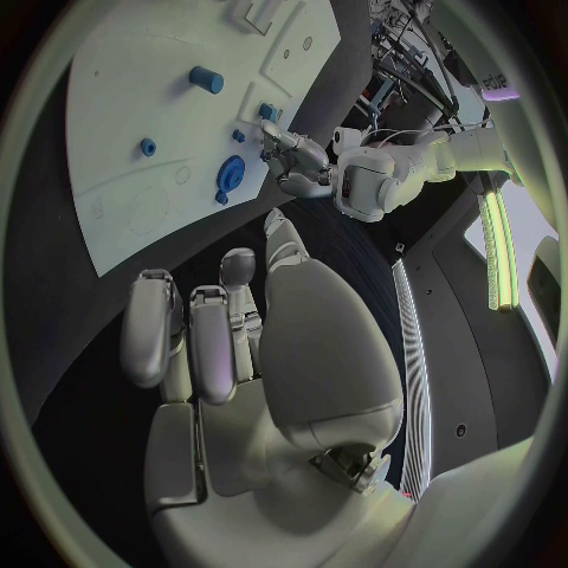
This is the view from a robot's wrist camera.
Depth of the spot at x=168, y=197 from the viewer?
a. 11 cm b. 18 cm
b. 18 cm
Please give distance of the spot at x=333, y=217 from the spot at x=250, y=124.
a. 199 cm b. 325 cm
a. 199 cm
Where along the depth axis is the spot at x=250, y=124, counting from the camera?
a. 21 cm b. 42 cm c. 84 cm
a. 21 cm
Based on this photo, what's the distance between the spot at x=311, y=221 and the spot at x=161, y=258?
a. 155 cm b. 76 cm
a. 155 cm
Can you tell me whether the spot at x=161, y=258 or the spot at x=400, y=314 is closer to the camera?
a. the spot at x=400, y=314 b. the spot at x=161, y=258
b. the spot at x=161, y=258
